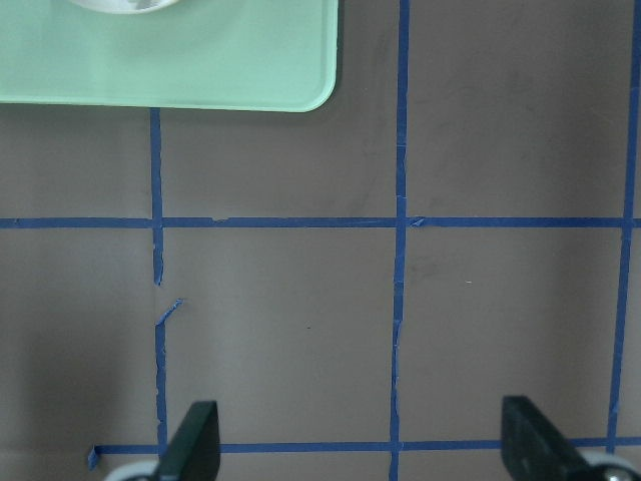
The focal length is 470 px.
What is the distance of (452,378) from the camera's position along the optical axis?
488mm

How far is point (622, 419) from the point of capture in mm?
499

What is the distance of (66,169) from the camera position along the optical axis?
1.493 ft

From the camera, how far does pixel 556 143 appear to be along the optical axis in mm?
469

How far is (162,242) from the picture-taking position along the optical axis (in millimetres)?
465

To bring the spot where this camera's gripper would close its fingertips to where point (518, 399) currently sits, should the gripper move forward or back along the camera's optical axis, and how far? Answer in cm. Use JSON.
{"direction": "back", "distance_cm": 1.9}

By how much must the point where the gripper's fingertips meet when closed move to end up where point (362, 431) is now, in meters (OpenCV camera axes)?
(0.030, 0.142, 0.329)

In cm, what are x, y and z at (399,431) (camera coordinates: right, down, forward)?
(8.2, 20.0, 49.1)

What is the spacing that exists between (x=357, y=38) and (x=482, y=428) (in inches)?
16.60

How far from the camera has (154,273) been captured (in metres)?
0.467

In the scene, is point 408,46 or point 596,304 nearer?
point 408,46

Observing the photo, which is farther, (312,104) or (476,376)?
(476,376)

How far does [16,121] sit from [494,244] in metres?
0.489

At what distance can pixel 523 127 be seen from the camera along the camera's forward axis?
0.466m

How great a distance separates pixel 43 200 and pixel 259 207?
0.213 m

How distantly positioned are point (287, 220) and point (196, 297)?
12.0 cm

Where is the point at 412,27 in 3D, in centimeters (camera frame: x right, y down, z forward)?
(8.8, -21.0, 45.4)

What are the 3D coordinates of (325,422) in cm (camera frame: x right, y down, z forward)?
(0.3, 18.9, 48.7)

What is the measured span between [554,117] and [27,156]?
0.523 metres

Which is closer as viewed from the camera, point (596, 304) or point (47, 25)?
point (47, 25)

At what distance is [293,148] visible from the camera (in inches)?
18.14

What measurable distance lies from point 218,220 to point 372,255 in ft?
0.518

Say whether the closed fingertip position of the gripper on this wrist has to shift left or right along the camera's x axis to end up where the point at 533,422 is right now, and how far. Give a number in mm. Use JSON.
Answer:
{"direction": "right", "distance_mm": 45}

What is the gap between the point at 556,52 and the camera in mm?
460

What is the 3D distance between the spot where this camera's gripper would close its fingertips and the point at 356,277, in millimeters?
316
